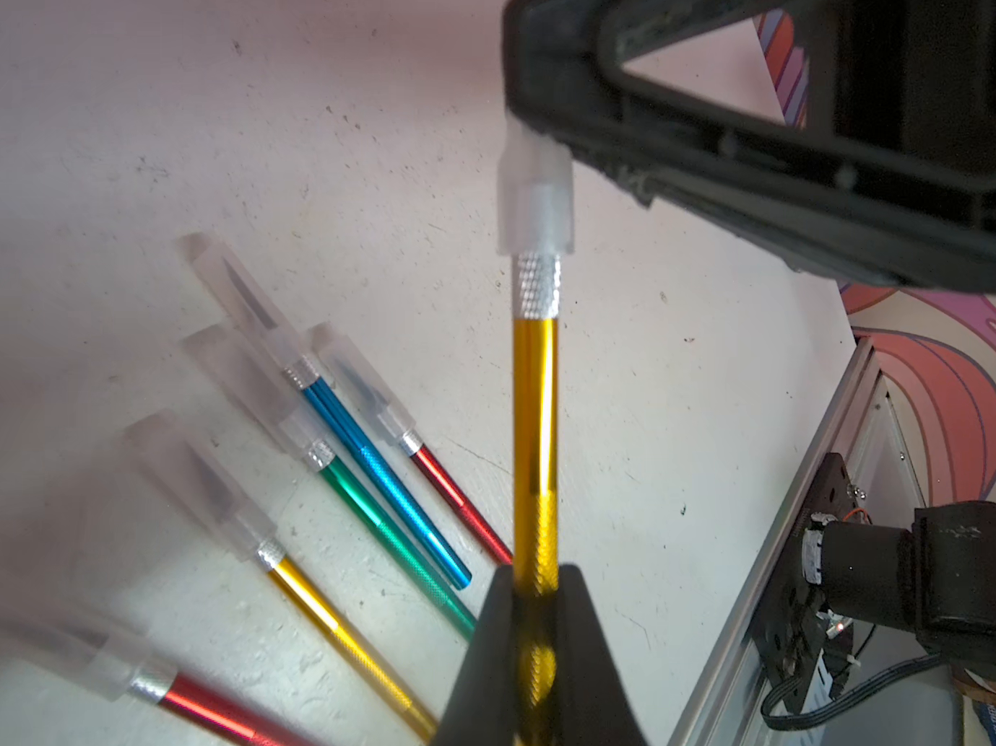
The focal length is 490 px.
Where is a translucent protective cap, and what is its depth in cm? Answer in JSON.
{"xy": [180, 464], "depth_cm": 13.8}
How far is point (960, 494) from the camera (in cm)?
57.2
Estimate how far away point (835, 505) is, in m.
0.408
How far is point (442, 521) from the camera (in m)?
0.187
